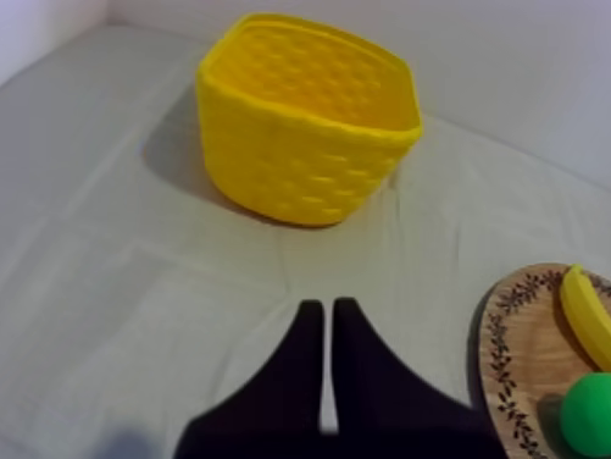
The true width of the basket is 0.173 metres.
The depth of the wooden board is 0.377 metres.
The estimated distance from the basket @ (311, 123) to the wooden board @ (533, 360) is 0.277 metres.
